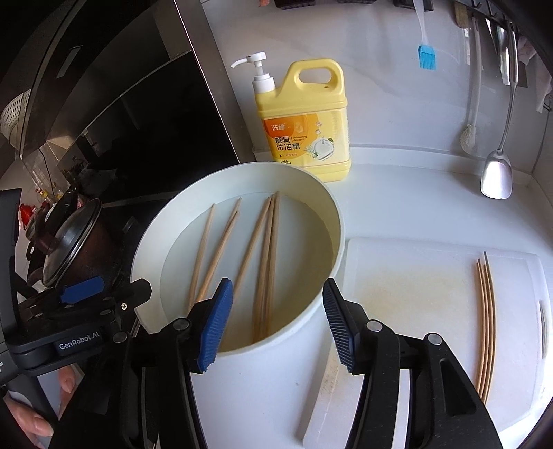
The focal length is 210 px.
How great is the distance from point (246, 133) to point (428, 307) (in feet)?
1.436

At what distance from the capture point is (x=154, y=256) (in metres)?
0.298

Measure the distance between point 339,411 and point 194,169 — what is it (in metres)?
0.481

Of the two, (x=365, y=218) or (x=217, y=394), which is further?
(x=365, y=218)

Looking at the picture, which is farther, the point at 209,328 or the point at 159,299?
the point at 159,299

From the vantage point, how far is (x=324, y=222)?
11.48 inches

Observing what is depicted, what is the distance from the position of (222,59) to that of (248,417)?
1.797 feet

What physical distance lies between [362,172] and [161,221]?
0.375 metres

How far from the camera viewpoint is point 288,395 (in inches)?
7.21

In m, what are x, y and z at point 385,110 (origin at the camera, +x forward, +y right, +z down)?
(0.304, 0.196, -0.228)

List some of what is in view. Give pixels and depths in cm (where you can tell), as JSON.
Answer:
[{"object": "blue brush", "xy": [427, 56]}, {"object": "white cutting board", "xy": [415, 294], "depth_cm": 20.7}, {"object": "white round basin", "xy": [263, 380], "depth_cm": 20.1}, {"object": "yellow detergent pump bottle", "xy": [308, 117], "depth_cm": 27.7}, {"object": "glass lid", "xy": [69, 238]}, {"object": "metal spatula", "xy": [497, 175]}]

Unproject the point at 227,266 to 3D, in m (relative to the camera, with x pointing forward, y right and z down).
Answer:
(0.283, -0.069, 0.042)

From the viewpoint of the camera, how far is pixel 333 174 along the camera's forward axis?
35.7 centimetres

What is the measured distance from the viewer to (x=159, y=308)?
0.253 m

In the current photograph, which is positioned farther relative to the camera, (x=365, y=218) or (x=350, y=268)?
(x=365, y=218)

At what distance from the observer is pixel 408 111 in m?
0.288

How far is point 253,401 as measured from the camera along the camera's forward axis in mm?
185

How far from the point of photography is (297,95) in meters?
0.256
